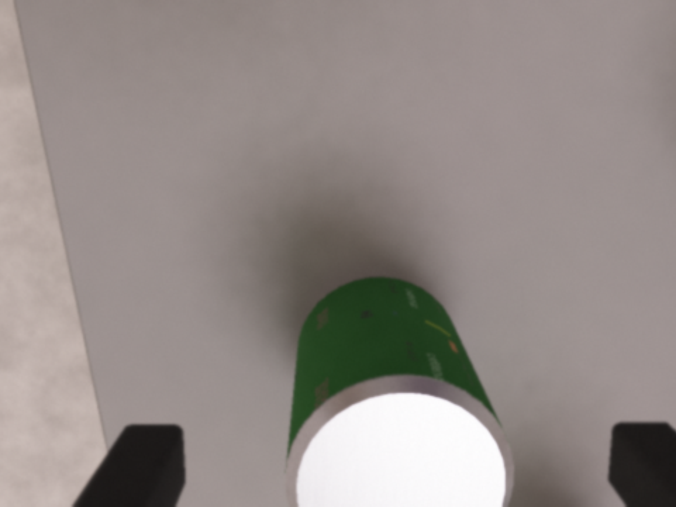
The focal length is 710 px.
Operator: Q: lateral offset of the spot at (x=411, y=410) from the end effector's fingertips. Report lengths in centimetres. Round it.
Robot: 1 cm right
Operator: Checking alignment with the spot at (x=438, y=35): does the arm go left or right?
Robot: right
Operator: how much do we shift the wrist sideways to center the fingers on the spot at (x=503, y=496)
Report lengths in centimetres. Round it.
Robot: 4 cm right
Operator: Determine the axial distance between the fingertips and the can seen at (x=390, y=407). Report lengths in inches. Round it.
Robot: 3 in
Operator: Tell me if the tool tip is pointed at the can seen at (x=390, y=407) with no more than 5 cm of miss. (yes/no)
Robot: yes
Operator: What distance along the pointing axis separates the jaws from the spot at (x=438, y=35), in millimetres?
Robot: 187 mm
